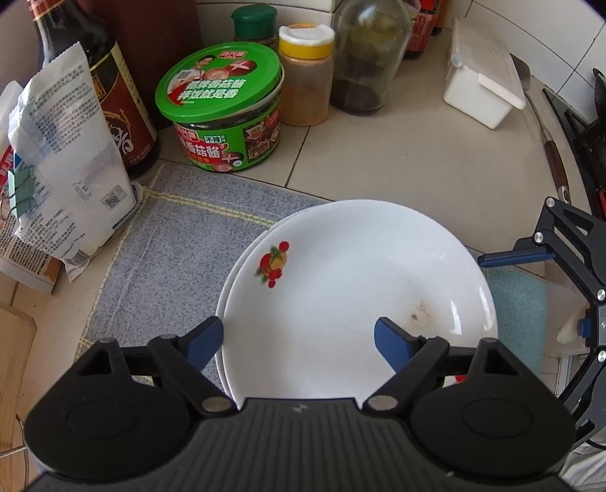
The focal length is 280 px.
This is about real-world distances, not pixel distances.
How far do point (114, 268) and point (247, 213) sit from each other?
0.414 feet

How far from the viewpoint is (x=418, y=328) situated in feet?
0.59

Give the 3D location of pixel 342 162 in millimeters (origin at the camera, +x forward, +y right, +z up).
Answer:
(253, 40, 85)

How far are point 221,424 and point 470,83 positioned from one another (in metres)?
0.39

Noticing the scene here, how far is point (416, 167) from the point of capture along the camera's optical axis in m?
0.26

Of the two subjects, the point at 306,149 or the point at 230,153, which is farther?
the point at 306,149

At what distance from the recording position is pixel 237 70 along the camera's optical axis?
0.18 meters

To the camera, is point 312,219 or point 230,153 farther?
point 230,153

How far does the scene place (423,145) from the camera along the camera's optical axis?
0.27 meters

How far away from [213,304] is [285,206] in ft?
0.32

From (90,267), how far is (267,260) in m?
0.17

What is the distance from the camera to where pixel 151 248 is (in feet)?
0.70

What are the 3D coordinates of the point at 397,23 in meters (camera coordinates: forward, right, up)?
(0.173, 0.085, 0.200)

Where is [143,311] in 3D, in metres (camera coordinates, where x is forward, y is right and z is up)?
(0.194, -0.122, -0.045)

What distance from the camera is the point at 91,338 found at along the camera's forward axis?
18.1 centimetres

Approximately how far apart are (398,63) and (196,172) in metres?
0.22

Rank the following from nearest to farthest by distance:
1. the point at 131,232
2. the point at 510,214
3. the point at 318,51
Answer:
the point at 318,51, the point at 131,232, the point at 510,214

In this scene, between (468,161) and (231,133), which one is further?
(468,161)

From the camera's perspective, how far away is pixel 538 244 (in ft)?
0.45

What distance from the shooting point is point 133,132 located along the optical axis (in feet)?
0.64

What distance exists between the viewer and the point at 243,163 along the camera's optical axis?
232 mm

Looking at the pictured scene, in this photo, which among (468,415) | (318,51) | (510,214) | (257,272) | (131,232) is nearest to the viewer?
(468,415)

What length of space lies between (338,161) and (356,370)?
18.2 centimetres
